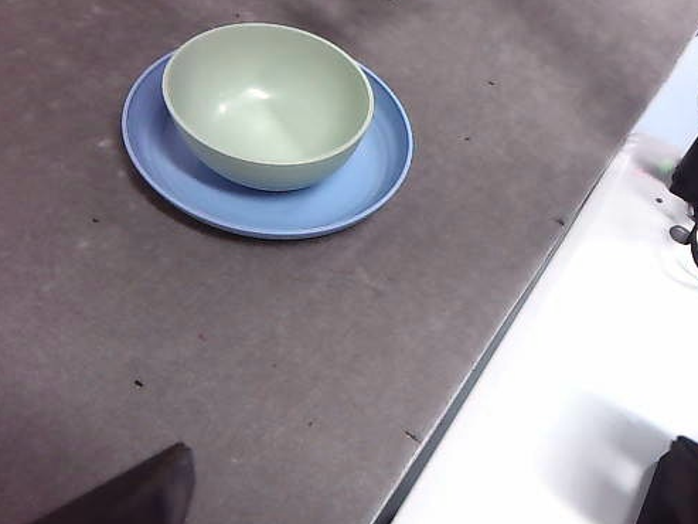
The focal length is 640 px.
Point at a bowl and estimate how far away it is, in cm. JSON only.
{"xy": [268, 101], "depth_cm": 48.7}
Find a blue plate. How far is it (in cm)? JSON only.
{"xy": [327, 207], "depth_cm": 45.8}
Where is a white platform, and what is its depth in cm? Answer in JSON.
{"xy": [626, 356], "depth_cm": 45.0}
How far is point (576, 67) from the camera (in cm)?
62.8
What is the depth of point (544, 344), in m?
0.441
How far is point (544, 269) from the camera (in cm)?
48.4
